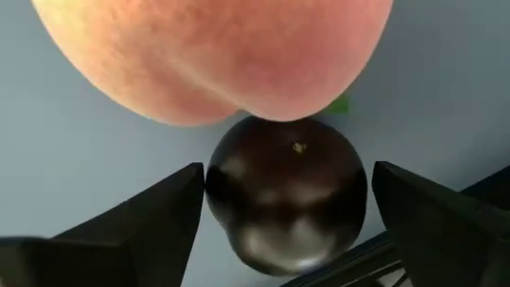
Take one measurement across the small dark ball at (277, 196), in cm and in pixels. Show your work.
Real span ≈ 5.4 cm
Edges: (207, 194), (367, 199)
Span in pixels = √((367 - 207)² + (199 - 194)²) = 160 px
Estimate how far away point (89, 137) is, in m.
0.164
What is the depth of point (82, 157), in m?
0.174
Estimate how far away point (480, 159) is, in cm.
13.3
